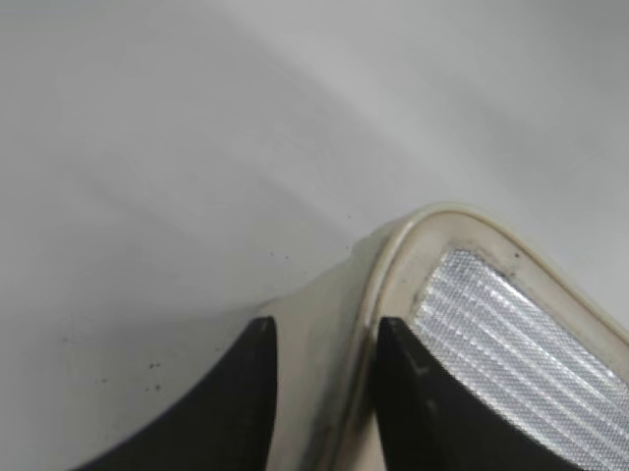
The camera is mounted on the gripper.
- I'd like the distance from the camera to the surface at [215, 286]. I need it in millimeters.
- Somewhere near 205 millimeters.
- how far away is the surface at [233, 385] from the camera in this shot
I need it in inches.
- 3.3 inches or so.
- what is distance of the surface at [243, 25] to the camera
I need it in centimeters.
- Roughly 23.0 centimeters.
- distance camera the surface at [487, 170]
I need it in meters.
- It's 0.261 meters away.
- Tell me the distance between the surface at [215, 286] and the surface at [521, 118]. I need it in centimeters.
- My estimate is 19.3 centimeters.
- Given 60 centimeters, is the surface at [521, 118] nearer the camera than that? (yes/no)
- Yes
